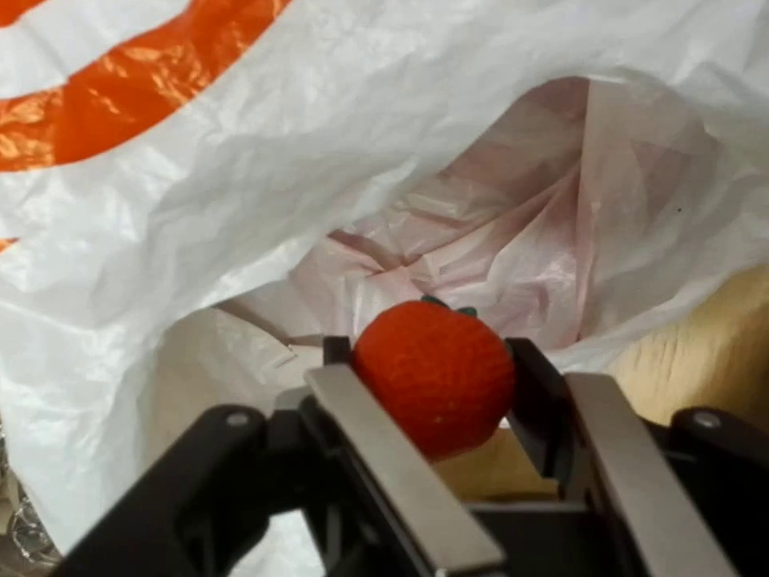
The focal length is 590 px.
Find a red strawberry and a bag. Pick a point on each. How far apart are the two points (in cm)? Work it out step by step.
Red strawberry: at (436, 385), depth ≈ 13.5 cm
Bag: at (496, 264), depth ≈ 26.5 cm
Gap in the image plane ≈ 6.2 cm
Depth gap = 26.5 - 13.5 = 13.0 cm
Straight-line distance = sqrt(gap in the image plane^2 + depth gap^2) = sqrt(6.2^2 + 13.0^2) = 14.4 cm
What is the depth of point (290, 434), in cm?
12.0
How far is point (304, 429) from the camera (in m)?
0.119
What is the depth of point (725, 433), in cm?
11.5
